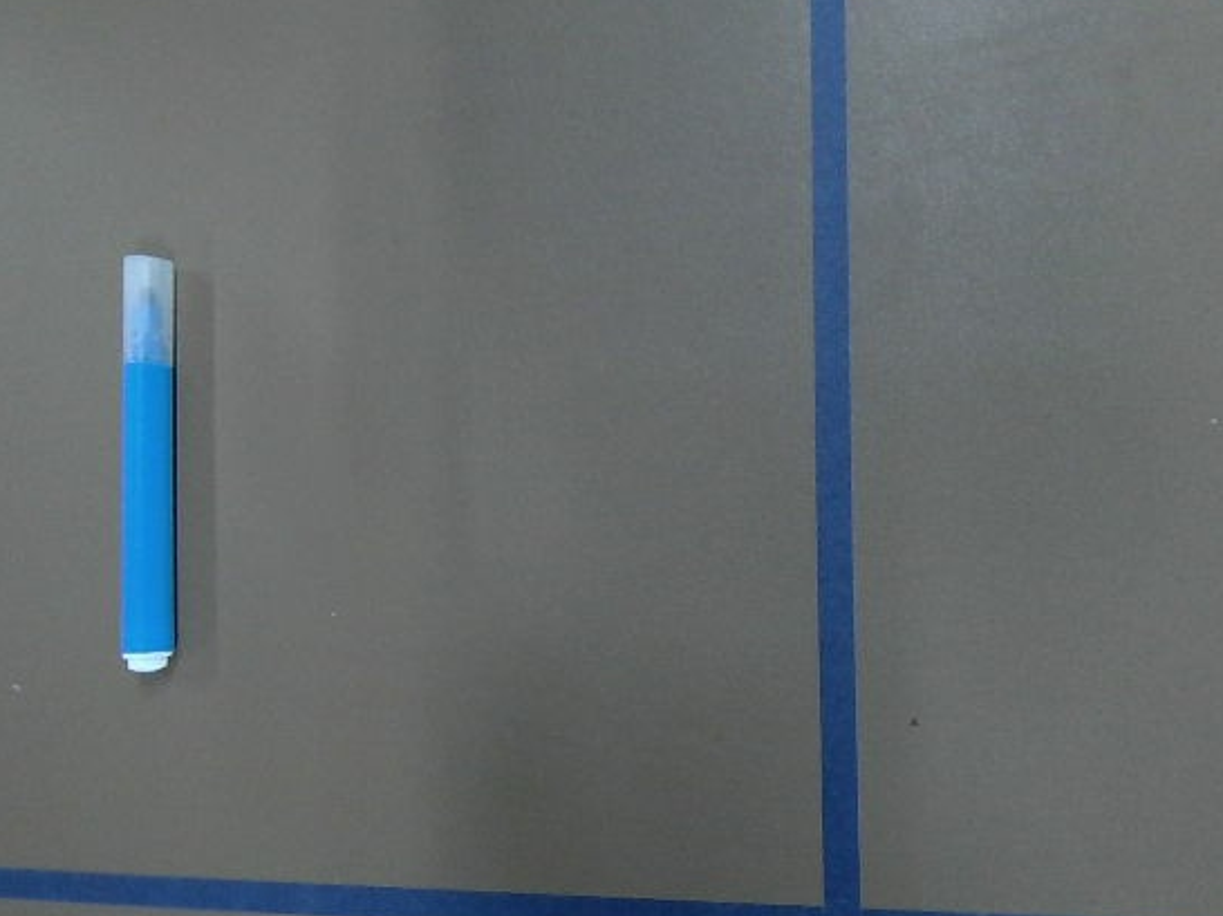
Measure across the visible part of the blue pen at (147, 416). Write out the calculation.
True size ~ 13.4 cm
Edge pixels: (147, 256), (147, 670)
Apparent size = 670 - 256 = 414 px
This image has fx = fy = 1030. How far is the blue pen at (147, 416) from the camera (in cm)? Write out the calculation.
Depth = focal length * true size / apparent size = 1030 * 13.4 / 414 = 33.3 cm
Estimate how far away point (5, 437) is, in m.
0.354
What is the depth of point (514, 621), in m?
0.316
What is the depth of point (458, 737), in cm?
31.7
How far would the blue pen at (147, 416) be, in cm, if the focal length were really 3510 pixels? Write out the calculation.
Depth = focal length * true size / apparent size = 3510 * 13.4 / 414 = 113.6 cm
